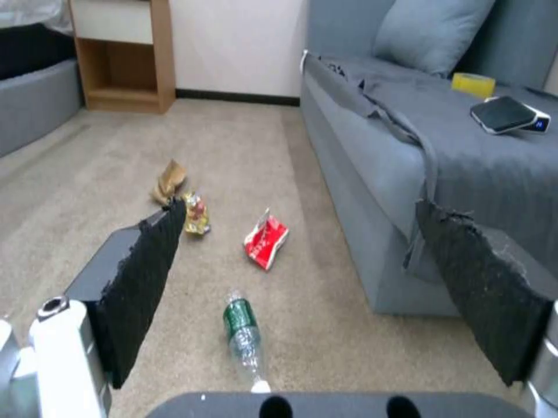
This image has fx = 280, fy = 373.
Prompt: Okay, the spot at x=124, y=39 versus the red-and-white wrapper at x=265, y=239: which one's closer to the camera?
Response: The red-and-white wrapper at x=265, y=239.

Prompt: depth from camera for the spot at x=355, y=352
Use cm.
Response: About 57.1 centimetres from the camera.

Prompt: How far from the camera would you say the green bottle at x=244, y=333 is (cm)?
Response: I'd estimate 50.7 centimetres.

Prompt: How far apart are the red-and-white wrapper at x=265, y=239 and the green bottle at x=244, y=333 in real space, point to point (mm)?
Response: About 290 millimetres apart.

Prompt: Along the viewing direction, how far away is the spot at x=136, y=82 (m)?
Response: The depth is 1.797 metres.

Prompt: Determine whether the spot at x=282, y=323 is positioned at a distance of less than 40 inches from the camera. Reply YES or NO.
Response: YES

